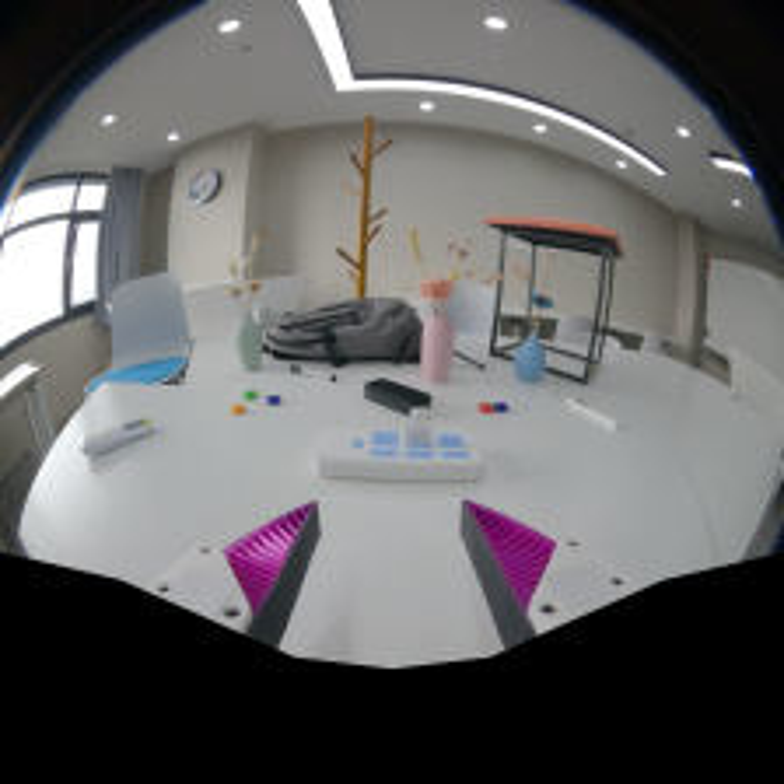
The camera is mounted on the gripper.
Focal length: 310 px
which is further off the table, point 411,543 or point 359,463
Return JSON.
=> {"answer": "point 359,463"}
